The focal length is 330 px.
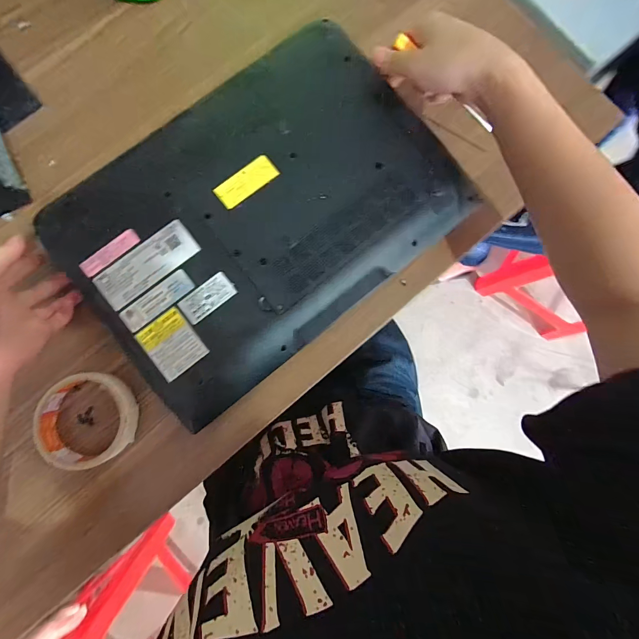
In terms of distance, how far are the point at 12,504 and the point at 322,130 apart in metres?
0.483

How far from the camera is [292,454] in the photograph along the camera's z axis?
40.9 cm

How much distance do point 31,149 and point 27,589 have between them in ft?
1.470

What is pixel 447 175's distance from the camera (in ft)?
1.084

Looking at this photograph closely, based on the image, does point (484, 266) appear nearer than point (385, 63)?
No

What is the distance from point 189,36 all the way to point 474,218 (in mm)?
389

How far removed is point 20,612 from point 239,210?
1.427ft

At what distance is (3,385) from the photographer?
25.0cm

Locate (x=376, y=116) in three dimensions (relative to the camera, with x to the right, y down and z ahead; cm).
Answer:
(5.9, -21.0, 33.9)

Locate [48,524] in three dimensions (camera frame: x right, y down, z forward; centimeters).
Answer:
(-26.7, 20.2, 32.3)

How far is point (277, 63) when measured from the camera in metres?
0.337

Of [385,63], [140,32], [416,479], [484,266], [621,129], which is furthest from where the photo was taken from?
[484,266]

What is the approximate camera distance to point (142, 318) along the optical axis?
1.015 feet

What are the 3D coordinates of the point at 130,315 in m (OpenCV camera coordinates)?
(-0.178, -0.004, 0.310)

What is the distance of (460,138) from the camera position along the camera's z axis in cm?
37.4

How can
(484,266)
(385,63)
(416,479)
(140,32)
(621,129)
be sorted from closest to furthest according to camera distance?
(416,479)
(385,63)
(140,32)
(621,129)
(484,266)

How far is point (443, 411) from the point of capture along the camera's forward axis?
3.673 feet

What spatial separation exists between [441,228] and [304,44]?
237 millimetres

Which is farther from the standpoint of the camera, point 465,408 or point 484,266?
point 484,266

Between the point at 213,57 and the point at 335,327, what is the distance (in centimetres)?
35.3

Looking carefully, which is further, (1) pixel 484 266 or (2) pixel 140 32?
(1) pixel 484 266

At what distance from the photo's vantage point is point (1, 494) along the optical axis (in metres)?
0.325

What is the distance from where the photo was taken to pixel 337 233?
0.325 metres
